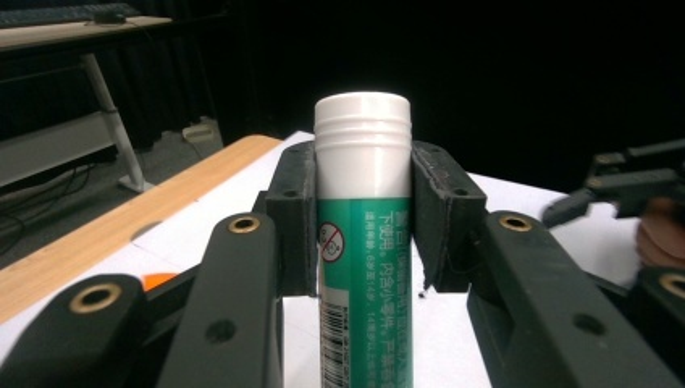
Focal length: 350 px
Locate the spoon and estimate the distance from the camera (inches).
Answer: I don't see a spoon.
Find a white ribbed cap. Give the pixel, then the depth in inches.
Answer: 362,122, 3.4in
